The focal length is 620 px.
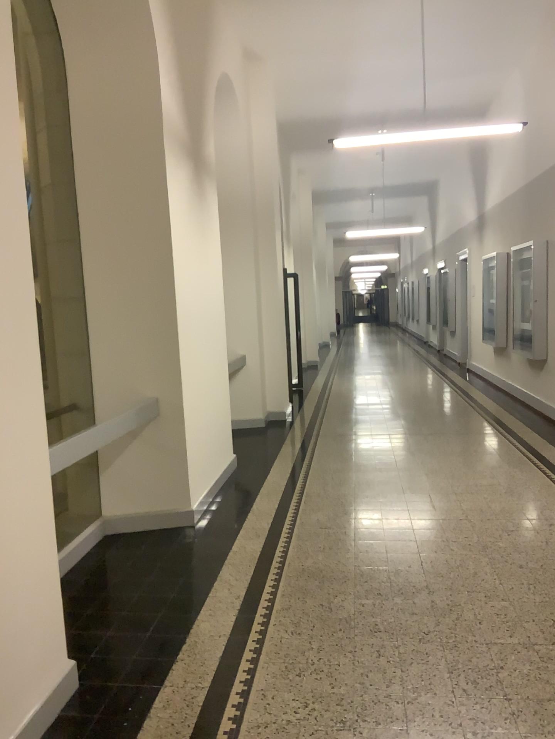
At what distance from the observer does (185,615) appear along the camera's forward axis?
3.18 meters

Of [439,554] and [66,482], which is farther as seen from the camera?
[66,482]

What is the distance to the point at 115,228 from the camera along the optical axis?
428 cm

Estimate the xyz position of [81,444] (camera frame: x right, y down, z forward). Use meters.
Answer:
(-1.08, 0.46, 3.40)

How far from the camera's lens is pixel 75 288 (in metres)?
4.34

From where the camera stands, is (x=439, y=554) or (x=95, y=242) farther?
(x=95, y=242)

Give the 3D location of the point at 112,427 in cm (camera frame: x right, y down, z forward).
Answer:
(-96, 39, 364)

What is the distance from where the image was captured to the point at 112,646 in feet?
9.51

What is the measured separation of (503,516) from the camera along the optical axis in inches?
169

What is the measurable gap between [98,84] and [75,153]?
49 centimetres

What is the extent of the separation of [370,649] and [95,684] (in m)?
1.20

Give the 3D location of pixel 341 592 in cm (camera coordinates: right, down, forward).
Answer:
(35, 125, 334)

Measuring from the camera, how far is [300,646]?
2.83 meters

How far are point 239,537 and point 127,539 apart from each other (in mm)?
765

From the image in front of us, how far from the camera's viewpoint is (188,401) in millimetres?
4703

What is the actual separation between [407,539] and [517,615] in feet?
3.41

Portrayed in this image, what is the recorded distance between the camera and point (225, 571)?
368 centimetres

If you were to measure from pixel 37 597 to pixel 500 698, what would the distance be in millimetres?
1841

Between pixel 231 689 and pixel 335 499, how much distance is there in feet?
7.92

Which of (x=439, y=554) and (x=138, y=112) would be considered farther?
(x=138, y=112)

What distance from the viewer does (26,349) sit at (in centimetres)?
239
